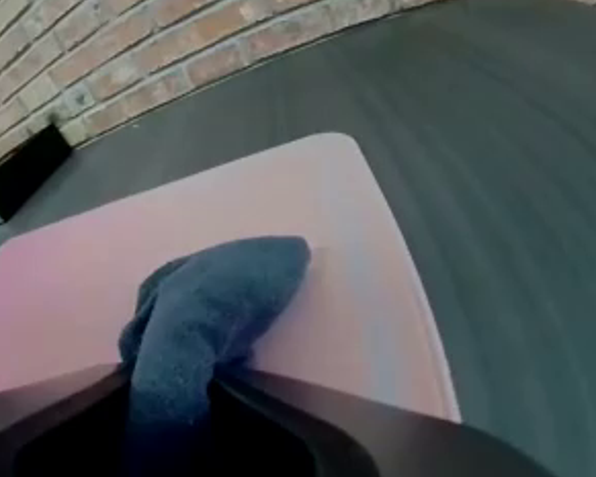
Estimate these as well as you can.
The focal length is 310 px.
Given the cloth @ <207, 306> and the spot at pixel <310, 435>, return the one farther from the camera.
the cloth @ <207, 306>
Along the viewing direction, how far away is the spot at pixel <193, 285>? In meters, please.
0.11 meters
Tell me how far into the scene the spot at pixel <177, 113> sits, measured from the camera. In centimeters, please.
43 centimeters
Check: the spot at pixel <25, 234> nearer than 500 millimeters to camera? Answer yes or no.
yes
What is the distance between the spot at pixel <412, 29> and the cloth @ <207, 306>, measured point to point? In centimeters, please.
43 centimeters
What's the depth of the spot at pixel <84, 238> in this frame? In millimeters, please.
236 millimeters
